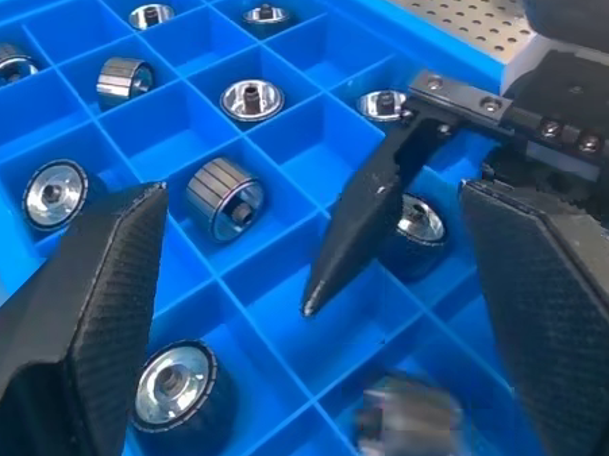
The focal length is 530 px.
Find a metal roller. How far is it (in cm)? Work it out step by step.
Position in the image: (223, 196)
Edges: (198, 171), (251, 225)
Apparent span = √((251 - 198)² + (225 - 171)²) = 76 px
Actual span ≈ 3.5 cm
Depth = focal length · actual span / apparent span = 530 · 3.5 / 76 = 24.4 cm
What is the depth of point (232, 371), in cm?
20.2
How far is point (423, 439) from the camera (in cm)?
16.4
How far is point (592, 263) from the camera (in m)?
0.068
